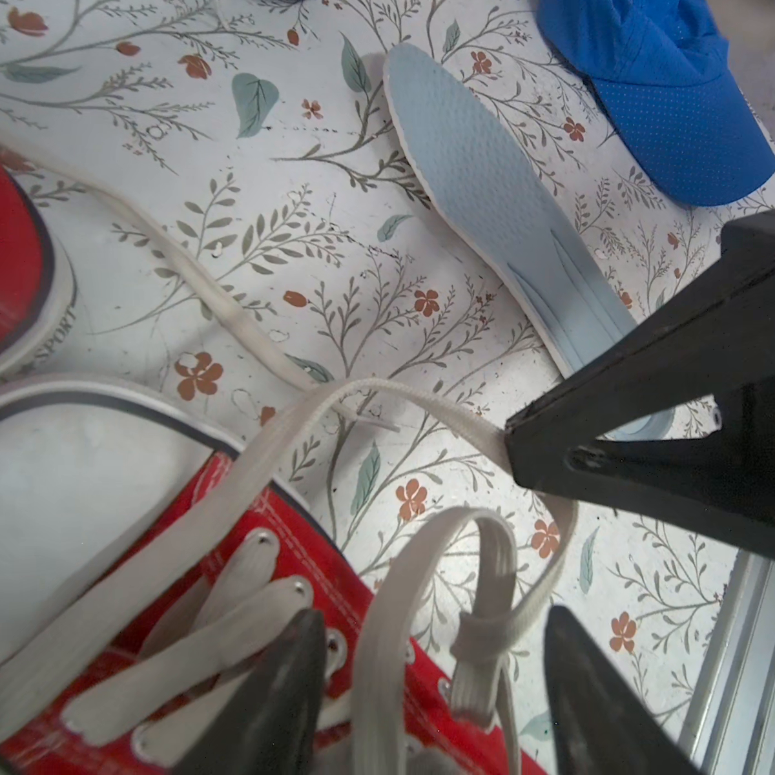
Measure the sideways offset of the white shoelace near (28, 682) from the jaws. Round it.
left 9 centimeters

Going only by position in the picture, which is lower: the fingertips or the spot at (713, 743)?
the spot at (713, 743)

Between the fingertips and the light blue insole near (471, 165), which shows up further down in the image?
the fingertips

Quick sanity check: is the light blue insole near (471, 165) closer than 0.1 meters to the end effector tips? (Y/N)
N

